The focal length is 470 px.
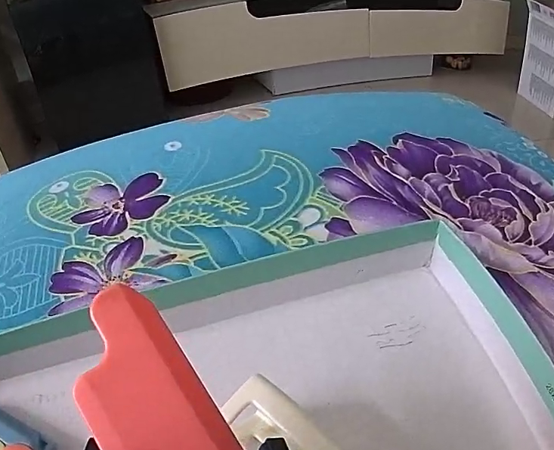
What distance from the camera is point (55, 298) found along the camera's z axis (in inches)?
9.54

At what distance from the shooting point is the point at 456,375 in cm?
19.6

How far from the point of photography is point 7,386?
19.4 centimetres

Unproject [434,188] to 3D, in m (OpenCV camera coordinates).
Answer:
(0.107, -0.028, 0.303)

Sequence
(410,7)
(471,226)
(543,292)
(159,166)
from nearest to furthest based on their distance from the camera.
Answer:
(543,292) < (471,226) < (159,166) < (410,7)

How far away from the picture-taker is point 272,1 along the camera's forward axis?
1.237 meters

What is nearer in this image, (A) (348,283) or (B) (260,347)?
(B) (260,347)

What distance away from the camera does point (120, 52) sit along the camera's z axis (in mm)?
1118

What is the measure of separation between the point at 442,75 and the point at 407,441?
1749 mm

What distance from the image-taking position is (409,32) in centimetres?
143.2

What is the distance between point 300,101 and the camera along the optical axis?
399 millimetres

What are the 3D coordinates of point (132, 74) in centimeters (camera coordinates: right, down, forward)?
(-36.3, -42.0, 116.5)

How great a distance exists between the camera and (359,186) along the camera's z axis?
1.003ft

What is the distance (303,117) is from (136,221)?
168mm

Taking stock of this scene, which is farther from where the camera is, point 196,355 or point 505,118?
point 505,118

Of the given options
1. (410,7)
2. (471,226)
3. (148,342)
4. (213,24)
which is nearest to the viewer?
(148,342)

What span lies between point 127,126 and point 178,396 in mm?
1236

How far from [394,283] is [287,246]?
0.210 ft

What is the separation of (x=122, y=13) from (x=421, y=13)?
944 millimetres

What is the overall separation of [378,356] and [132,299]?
5.12 inches

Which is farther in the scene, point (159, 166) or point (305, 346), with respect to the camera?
point (159, 166)

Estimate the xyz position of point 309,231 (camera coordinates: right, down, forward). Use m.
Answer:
(0.019, 0.003, 0.275)

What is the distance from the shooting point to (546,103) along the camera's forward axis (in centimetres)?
146.3
